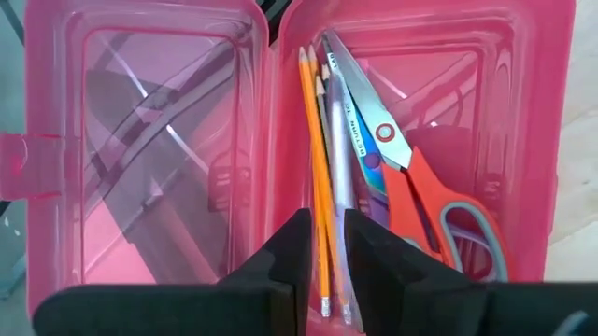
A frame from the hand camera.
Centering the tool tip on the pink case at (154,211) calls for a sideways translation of 121 millimeters left.
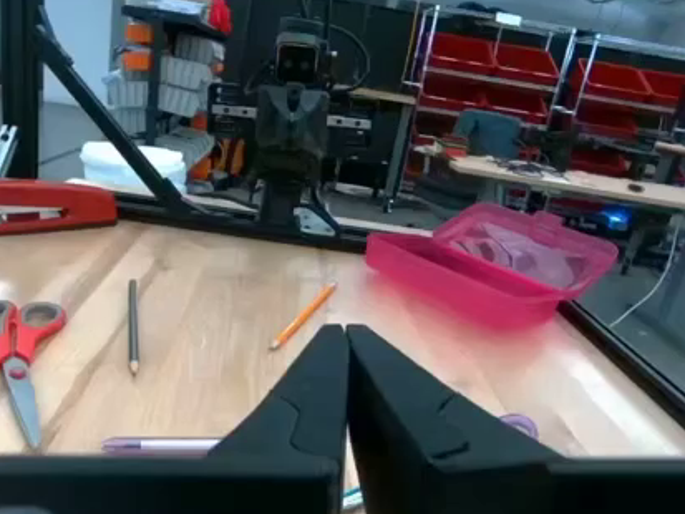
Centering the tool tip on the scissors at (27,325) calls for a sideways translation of 222 millimeters left.
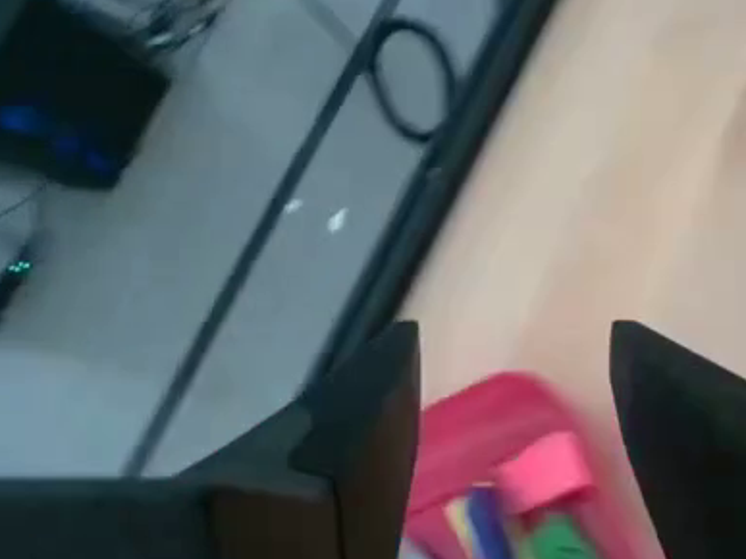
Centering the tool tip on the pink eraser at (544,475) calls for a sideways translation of 20 millimeters right.
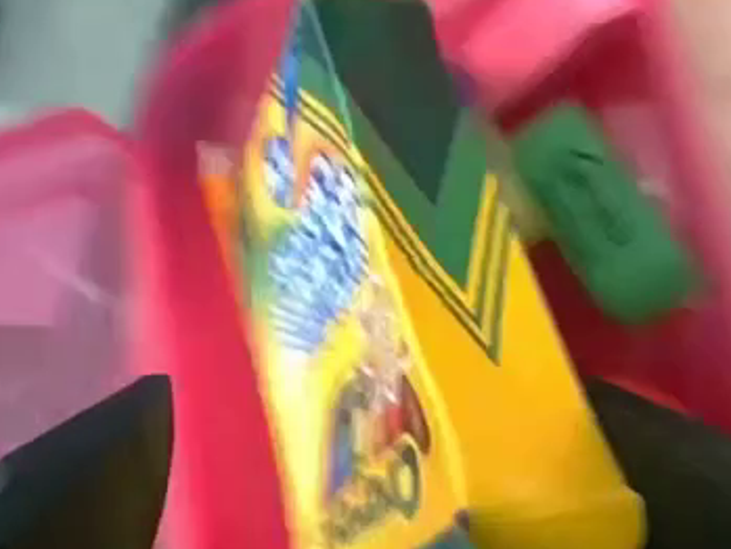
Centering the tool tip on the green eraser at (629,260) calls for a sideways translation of 58 millimeters right.
